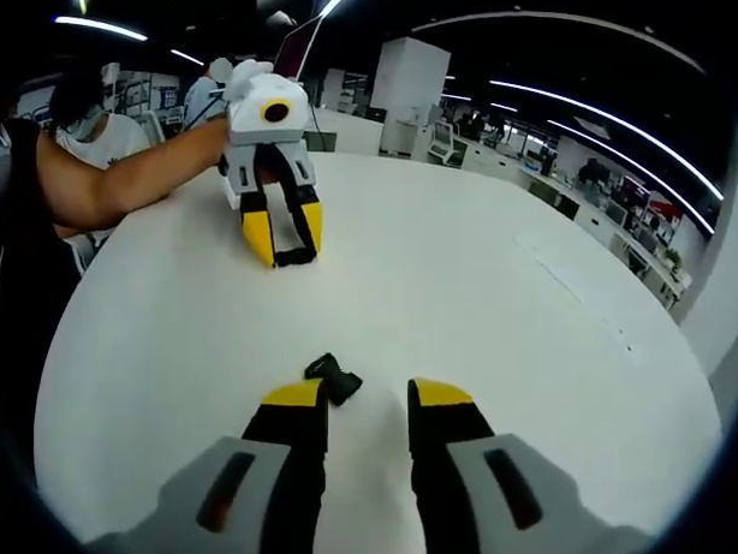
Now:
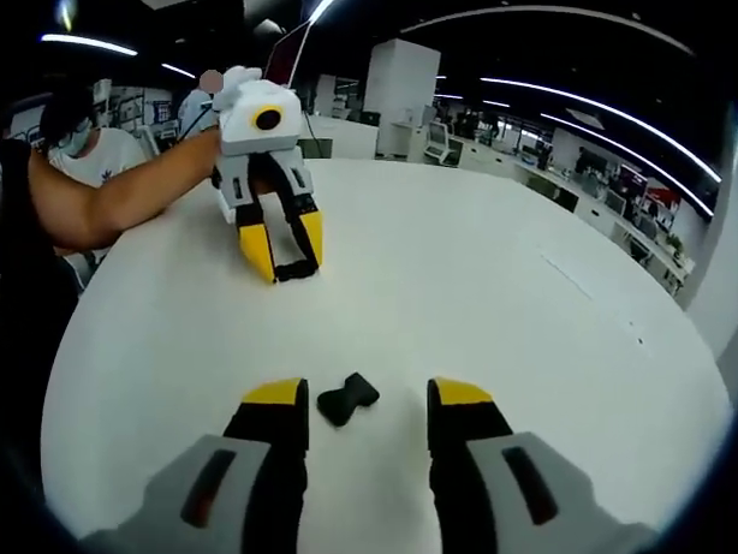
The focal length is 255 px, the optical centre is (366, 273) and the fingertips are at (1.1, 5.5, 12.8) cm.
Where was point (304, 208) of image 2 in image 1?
[306, 198]
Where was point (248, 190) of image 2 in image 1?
[253, 178]
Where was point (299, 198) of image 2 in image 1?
[302, 189]
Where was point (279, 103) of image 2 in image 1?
[287, 98]
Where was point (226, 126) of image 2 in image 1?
[235, 117]
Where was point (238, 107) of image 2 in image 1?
[248, 99]
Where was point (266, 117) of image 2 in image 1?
[274, 110]
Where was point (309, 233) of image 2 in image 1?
[309, 223]
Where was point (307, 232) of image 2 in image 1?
[307, 221]
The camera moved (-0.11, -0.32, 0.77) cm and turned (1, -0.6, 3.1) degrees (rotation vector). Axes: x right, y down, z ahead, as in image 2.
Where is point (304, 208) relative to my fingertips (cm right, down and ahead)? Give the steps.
Same point in image 1: (306, 198)
Lens distortion: small
Without the rotation = (306, 198) rotated by (-1, 0.6, -3.1) degrees = (305, 206)
Disparity in y = 206 - 208 = -2 px, too small to triangulate
Estimated depth ~ 21.8 cm
Right of the camera ~ -5.5 cm
Down from the camera ~ -5.8 cm
From the fingertips = (right, down, depth) - fingertips = (-5.5, -5.8, 21.8) - (1.1, 5.5, 12.8) = (-6.6, -11.3, 9.0) cm
If I closed now, would that point be between the fingertips? no
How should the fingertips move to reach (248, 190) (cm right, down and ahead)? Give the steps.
Same point in image 1: (253, 178)
Lens distortion: too large to triangulate
Estimated depth ~ 19.7 cm
Right of the camera ~ -10.3 cm
Down from the camera ~ -7.2 cm
From the fingertips = (right, down, depth) - fingertips = (-10.3, -7.2, 19.7) - (1.1, 5.5, 12.8) = (-11.4, -12.7, 6.9) cm
If I closed now, would that point be between the fingertips? no
